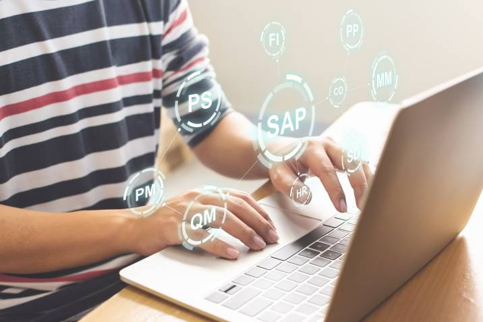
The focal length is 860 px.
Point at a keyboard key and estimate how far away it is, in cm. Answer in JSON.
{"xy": [301, 243], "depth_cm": 87.8}
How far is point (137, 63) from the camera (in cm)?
105.3
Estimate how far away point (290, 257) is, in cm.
85.1
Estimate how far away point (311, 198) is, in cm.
97.1
